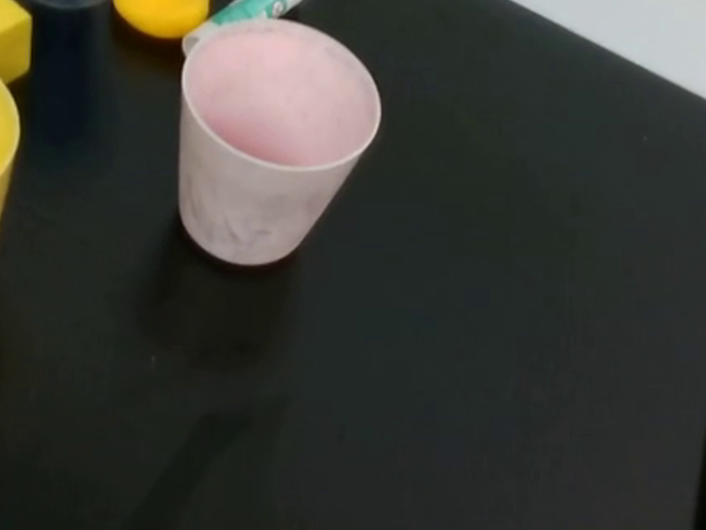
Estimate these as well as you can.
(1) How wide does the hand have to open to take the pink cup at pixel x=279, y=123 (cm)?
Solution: Approx. 8.0 centimetres
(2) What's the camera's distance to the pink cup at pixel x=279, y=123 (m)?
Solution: Approx. 0.465 metres
